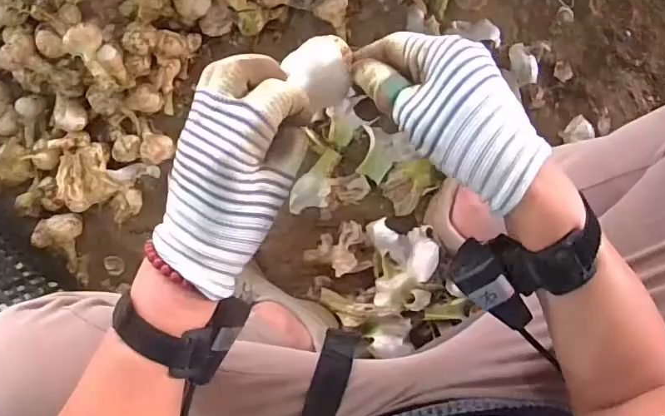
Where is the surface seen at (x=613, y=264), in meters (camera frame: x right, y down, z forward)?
(0.183, 0.038, 0.292)

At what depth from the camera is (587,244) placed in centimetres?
27.5

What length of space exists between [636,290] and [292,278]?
1.666 feet

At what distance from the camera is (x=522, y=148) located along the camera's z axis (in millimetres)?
270

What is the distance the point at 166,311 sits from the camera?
295mm

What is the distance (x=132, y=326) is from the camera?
0.971ft

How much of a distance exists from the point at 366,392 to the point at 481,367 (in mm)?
99

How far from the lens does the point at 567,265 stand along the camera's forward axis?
277mm

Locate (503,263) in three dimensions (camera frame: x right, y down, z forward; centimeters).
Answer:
(10.6, 3.5, 30.2)

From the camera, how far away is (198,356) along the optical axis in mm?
313

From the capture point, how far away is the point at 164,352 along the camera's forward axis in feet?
0.977

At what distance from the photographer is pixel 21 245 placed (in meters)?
0.725

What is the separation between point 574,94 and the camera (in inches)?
27.31

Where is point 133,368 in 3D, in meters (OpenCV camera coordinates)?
(-0.121, 0.103, 0.292)

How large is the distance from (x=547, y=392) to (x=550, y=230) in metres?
0.188

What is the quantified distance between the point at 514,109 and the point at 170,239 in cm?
22.1

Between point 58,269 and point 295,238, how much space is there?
0.391m
